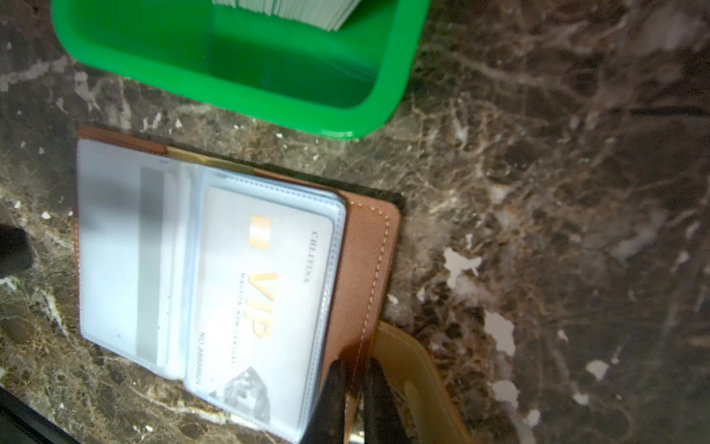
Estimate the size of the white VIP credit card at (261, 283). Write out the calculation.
Actual span ≈ 8.8 cm
Opposite edges: (243, 417), (273, 202)
Apparent span = √((273 − 243)² + (417 − 202)²) = 217 px
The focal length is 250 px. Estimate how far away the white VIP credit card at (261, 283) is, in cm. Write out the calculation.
Depth = focal length × actual span / apparent span = 250 × 8.8 / 217 = 10.1 cm
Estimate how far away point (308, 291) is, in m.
0.09
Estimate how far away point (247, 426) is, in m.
0.12
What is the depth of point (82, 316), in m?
0.13
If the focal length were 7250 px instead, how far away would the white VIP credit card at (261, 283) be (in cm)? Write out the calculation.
Depth = focal length × actual span / apparent span = 7250 × 8.8 / 217 = 294.0 cm
